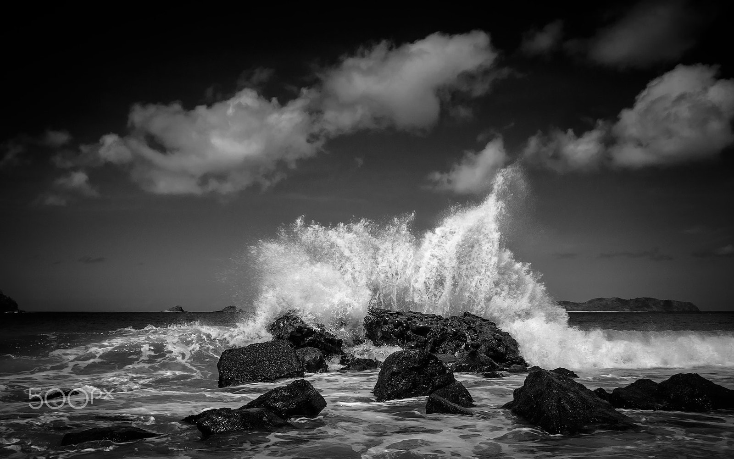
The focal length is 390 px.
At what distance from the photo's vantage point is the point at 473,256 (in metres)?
18.6

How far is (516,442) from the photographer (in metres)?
5.15

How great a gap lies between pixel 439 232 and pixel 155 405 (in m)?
14.4

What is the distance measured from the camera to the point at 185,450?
490 cm

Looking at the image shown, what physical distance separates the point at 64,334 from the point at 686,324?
59.7m

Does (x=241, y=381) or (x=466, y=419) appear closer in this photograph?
(x=466, y=419)

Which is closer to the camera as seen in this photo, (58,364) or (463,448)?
(463,448)

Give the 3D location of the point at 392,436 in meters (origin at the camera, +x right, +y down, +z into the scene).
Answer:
(0.35, 2.93, 5.53)

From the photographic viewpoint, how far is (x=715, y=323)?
4712cm

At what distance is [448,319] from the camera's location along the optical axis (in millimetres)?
14016

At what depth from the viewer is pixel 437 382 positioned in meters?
8.10

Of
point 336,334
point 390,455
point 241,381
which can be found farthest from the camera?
point 336,334

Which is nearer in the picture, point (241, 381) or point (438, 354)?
point (241, 381)

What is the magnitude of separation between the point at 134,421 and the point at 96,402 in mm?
2195

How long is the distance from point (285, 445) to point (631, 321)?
65.5m

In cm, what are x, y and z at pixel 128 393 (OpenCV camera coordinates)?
(-544, 373, 891)

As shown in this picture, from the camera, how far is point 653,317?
68438 millimetres

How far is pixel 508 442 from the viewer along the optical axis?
16.9ft

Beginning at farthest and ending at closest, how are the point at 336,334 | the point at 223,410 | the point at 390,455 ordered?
the point at 336,334 → the point at 223,410 → the point at 390,455

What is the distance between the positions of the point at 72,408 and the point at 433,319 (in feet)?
34.4

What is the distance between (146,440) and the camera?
17.5 ft

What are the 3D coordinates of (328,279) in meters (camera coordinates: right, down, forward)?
(-1.69, 2.17, 17.00)

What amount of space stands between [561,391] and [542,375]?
1.41ft
